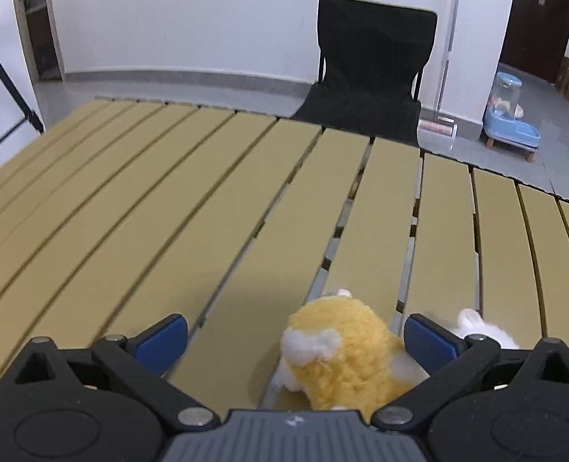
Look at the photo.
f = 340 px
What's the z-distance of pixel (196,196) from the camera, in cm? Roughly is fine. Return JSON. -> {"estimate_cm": 30}
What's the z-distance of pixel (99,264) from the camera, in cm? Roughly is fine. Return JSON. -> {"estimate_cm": 24}
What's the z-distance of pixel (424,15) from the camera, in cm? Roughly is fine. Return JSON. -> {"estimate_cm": 79}
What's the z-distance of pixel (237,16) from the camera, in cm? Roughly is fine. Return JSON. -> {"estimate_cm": 142}
